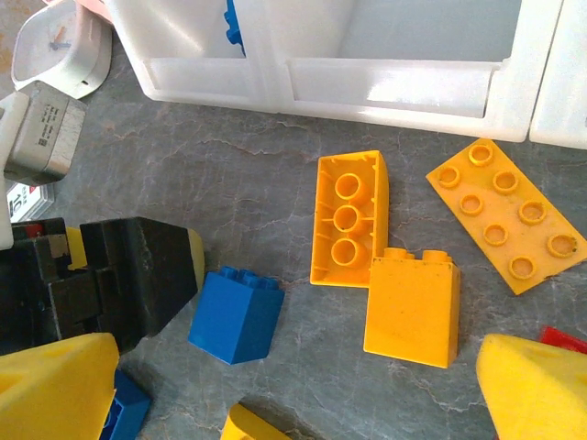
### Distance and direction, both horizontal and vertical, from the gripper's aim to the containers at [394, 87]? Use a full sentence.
The alignment correction needed for the containers at [394, 87] in the end effector's frame is 41 mm right and 56 mm up.

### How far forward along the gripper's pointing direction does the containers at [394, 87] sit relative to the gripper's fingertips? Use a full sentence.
Moving straight along its axis, the tool tip reaches the level of the containers at [394, 87] after 92 mm.

